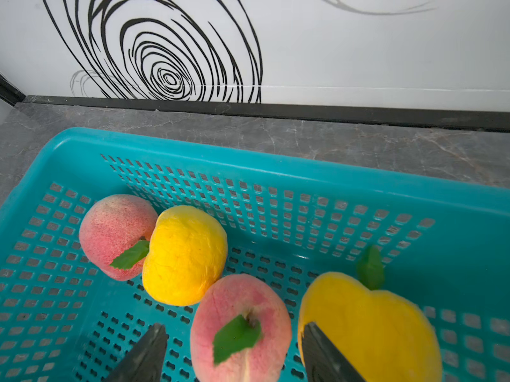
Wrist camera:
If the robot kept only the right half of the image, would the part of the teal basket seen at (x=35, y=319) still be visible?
no

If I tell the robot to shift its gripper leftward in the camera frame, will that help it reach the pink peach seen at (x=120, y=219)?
yes

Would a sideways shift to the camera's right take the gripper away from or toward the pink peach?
away from

